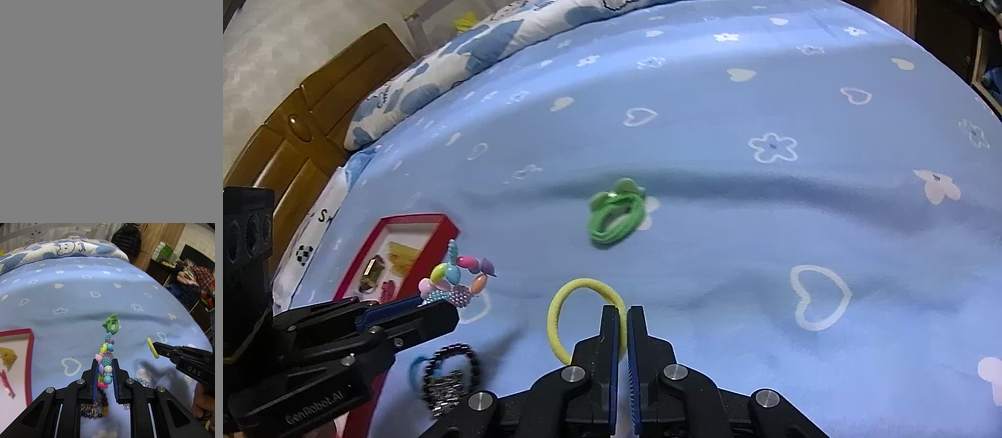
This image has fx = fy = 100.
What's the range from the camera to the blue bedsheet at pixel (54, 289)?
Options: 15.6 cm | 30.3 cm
30.3 cm

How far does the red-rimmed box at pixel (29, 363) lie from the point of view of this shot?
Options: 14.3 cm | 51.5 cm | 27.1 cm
14.3 cm

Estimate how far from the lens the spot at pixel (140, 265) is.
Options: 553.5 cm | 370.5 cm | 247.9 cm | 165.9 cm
165.9 cm

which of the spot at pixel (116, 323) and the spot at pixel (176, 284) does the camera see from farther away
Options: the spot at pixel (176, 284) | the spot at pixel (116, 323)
the spot at pixel (176, 284)

